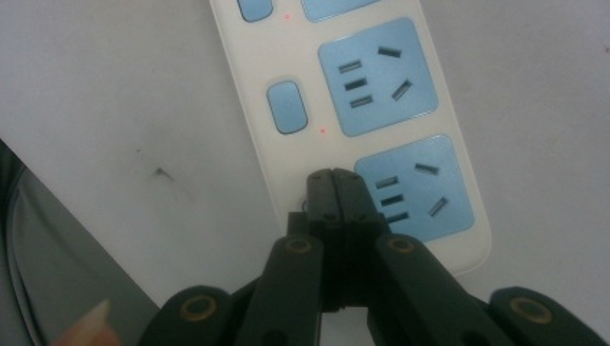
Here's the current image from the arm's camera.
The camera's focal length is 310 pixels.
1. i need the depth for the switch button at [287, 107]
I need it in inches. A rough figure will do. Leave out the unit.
4
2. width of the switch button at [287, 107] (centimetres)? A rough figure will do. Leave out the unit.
1
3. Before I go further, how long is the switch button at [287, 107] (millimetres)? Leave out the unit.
18
